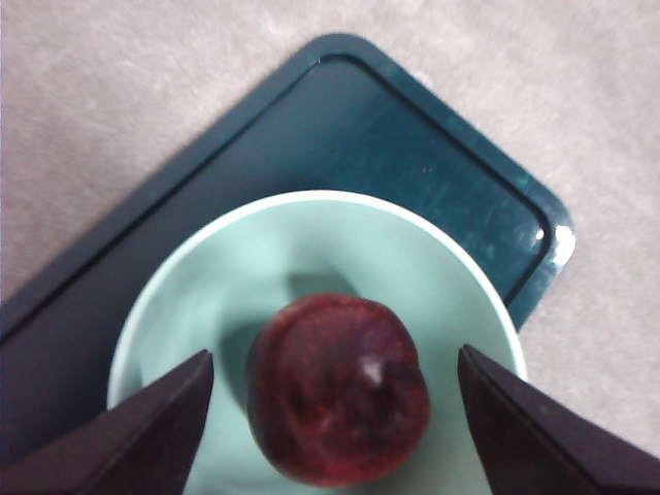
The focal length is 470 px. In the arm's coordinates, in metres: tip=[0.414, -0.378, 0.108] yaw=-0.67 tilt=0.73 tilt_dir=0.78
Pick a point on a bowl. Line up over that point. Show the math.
Bowl: at (287, 246)
Where the gripper would land: (337, 366)
Offset right in the image ≈ -0.016 m
Offset up in the image ≈ 0.046 m
Image right, in the arm's axes = (cos(yaw), sin(yaw)) = (cos(-0.67), sin(-0.67)) = (0.784, -0.621)
Image up, in the arm's axes = (-sin(yaw), cos(yaw)) = (0.621, 0.784)
Move = offset right × image right + offset up × image up = -0.016 × (0.784, -0.621) + 0.046 × (0.621, 0.784) = (0.016, 0.046) m
Target = tip + move = (0.414, -0.378) + (0.016, 0.046) = (0.430, -0.332) m
Distance to move = √(0.016² + 0.046²) = 0.049 m
Lined up to begin with (within 0.02 m)? 0.049 ≥ 0.02, so no
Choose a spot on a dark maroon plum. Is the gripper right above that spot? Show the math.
Dark maroon plum: at (340, 409)
Where the gripper would land: (337, 366)
Offset right in the image ≈ 0.001 m
Offset up in the image ≈ -0.012 m
Image right, in the arm's axes = (cos(yaw), sin(yaw)) = (cos(-0.67), sin(-0.67)) = (0.784, -0.621)
Image up, in the arm's axes = (-sin(yaw), cos(yaw)) = (0.621, 0.784)
Move = offset right × image right + offset up × image up = 0.001 × (0.784, -0.621) + (-0.012) × (0.621, 0.784) = (-0.007, -0.010) m
Target = tip + move = (0.414, -0.378) + (-0.007, -0.010) = (0.407, -0.388) m
Distance to move = √((-0.007)² + (-0.010)²) = 0.012 m
Lined up (within 0.02 m)? 0.012 < 0.02, so yes
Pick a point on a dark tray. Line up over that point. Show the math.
Dark tray: at (340, 119)
Where the gripper would land: (337, 366)
Offset right in the image ≈ 0.007 m
Offset up in the image ≈ 0.123 m
Image right, in the arm's axes = (cos(yaw), sin(yaw)) = (cos(-0.67), sin(-0.67)) = (0.784, -0.621)
Image up, in the arm's axes = (-sin(yaw), cos(yaw)) = (0.621, 0.784)
Move = offset right × image right + offset up × image up = 0.007 × (0.784, -0.621) + 0.123 × (0.621, 0.784) = (0.082, 0.092) m
Target = tip + move = (0.414, -0.378) + (0.082, 0.092) = (0.496, -0.286) m
Distance to move = √(0.082² + 0.092²) = 0.123 m
Lined up to begin with (within 0.02 m)? 0.123 ≥ 0.02, so no
